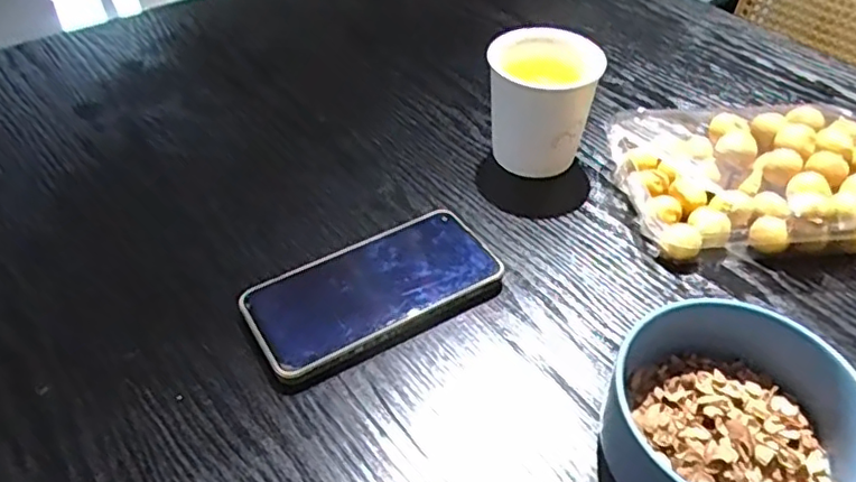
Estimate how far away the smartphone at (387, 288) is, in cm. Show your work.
Opposite edges: (258, 344), (484, 244)
Real size parallel to the image plane ≈ 16.2 cm
Size in pixels = √((484 - 258)² + (344 - 244)²) = 247 px
Focal length ≈ 670 px
Depth = focal length × real size / size in pixels = 670 × 16.2 / 247 = 43.9 cm
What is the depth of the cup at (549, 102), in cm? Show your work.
Opposite edges: (546, 26), (546, 178)
Real size parallel to the image plane ≈ 11.7 cm
Size in pixels = 178 - 26 = 152 px
Depth = focal length × real size / size in pixels = 670 × 11.7 / 152 = 51.6 cm
